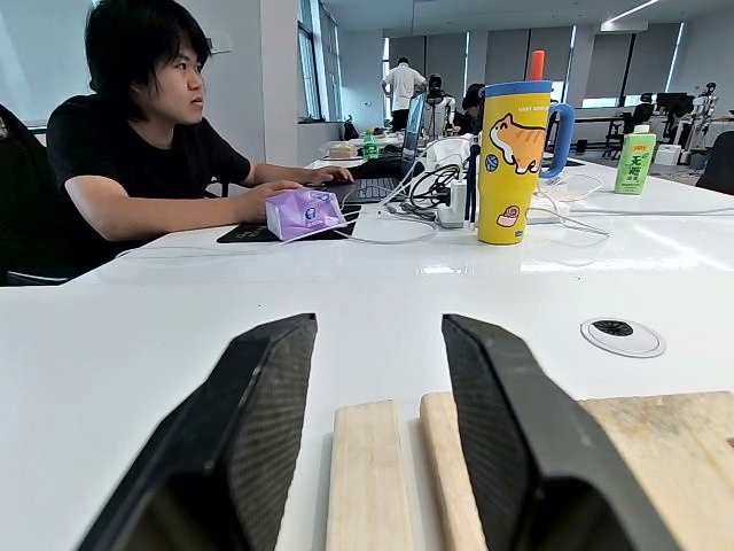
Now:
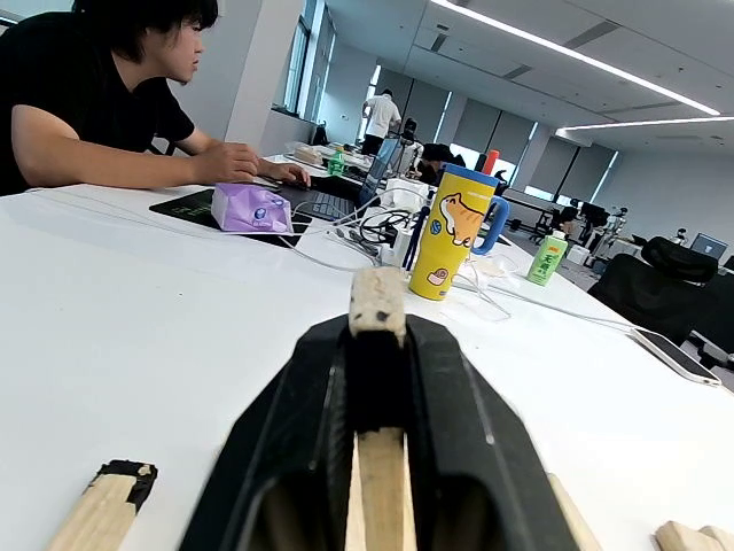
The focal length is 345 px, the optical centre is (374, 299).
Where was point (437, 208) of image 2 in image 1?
[488, 141]
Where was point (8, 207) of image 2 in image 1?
[101, 273]
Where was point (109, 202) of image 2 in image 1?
[183, 246]
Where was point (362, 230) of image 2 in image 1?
[413, 199]
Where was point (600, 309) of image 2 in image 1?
[718, 199]
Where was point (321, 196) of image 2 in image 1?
[364, 182]
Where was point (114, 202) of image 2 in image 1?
[187, 245]
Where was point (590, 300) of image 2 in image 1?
[702, 193]
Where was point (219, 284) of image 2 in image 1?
[291, 287]
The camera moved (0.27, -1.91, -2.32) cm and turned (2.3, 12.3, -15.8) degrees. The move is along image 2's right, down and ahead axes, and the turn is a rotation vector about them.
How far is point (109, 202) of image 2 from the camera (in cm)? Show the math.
In image 1: (183, 246)
Lens distortion: small
Without the rotation = (183, 246) rotated by (-2.3, -12.3, 15.8) degrees = (99, 185)
Parallax in y = 185 − 202 = -17 px
Pixels from centre = 185 − 299 = -114 px
Depth = (focal length × move down − pixels from centre × move ahead) ÷ parallax = (345 × (-1.91) − (-114) × (-2.32)) ÷ (-17) = (-658.95 − 264.48) ÷ (-17) = -923.43 ÷ (-17) = 54.3 cm
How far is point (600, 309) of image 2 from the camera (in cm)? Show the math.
In image 1: (718, 199)
Lens distortion: small
Without the rotation = (718, 199) rotated by (-2.3, -12.3, 15.8) degrees = (603, 300)
Parallax in y = 300 − 309 = -9 px, too small to triangulate
Estimated depth ≈ 87.0 cm
